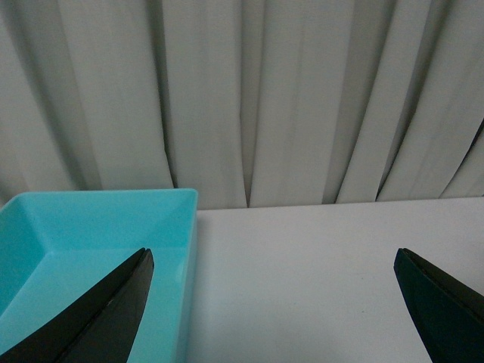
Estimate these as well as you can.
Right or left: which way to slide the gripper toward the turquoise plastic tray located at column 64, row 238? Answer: left
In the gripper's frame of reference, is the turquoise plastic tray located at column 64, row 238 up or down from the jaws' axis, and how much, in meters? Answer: down by 0.218 m
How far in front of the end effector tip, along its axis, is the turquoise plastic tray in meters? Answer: 0.266 m
